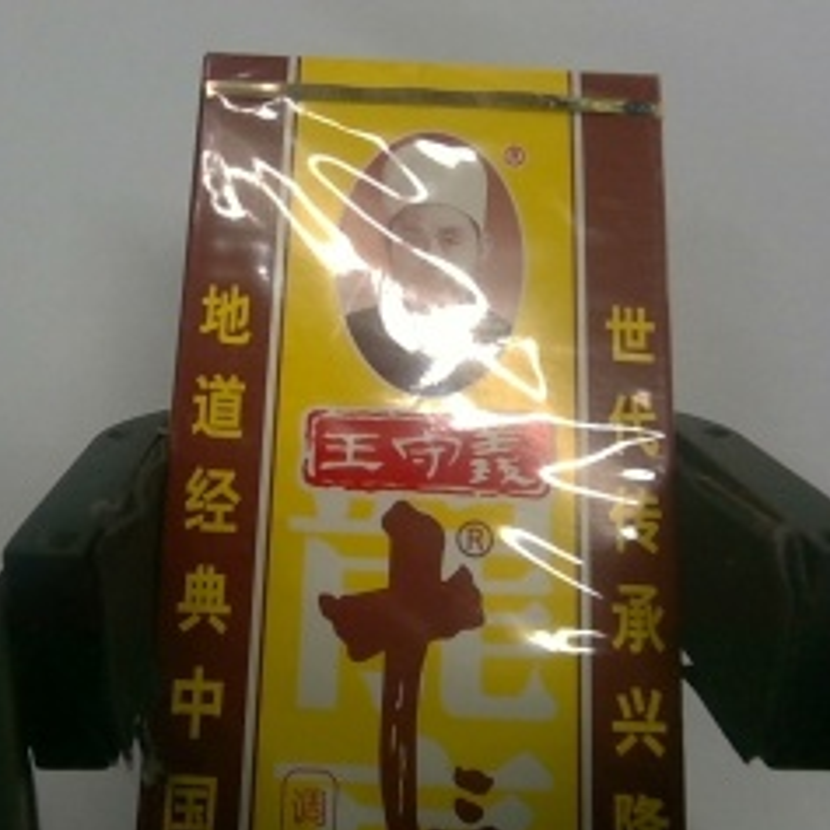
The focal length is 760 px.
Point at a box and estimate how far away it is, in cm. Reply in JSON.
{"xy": [418, 607], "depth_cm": 8.0}
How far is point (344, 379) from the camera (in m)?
0.084
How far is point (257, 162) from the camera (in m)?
0.089
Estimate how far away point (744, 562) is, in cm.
7.2
